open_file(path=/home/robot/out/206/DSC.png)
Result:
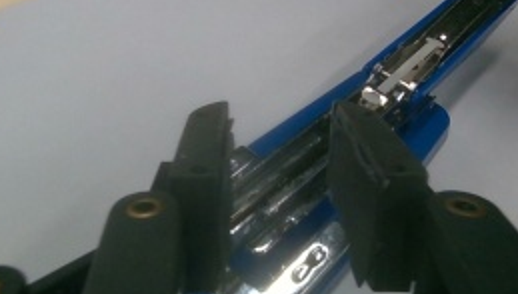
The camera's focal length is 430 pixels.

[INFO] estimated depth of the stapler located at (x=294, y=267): 0.136 meters.
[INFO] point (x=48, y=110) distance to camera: 0.189 meters.
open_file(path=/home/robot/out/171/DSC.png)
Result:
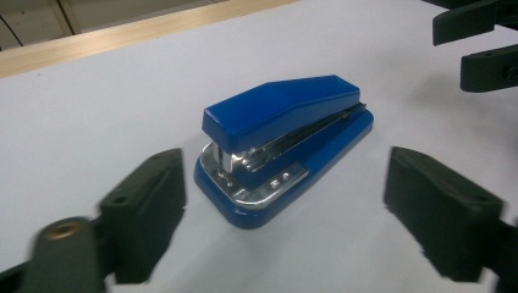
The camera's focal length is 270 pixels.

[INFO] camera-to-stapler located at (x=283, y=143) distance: 0.152 meters.
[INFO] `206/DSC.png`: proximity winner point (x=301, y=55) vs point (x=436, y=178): Point (x=436, y=178).
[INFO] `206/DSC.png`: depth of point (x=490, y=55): 0.243 meters.
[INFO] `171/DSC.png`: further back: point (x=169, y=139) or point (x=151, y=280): Point (x=169, y=139).
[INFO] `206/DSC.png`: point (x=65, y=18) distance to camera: 0.234 meters.
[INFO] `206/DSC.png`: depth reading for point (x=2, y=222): 0.152 meters.
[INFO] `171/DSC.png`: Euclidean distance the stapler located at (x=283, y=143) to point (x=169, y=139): 0.083 meters.
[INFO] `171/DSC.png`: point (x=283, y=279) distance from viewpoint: 0.127 meters.
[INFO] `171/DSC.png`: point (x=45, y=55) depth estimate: 0.283 meters.
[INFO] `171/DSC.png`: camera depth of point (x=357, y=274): 0.131 meters.
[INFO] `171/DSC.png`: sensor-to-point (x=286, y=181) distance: 0.148 meters.
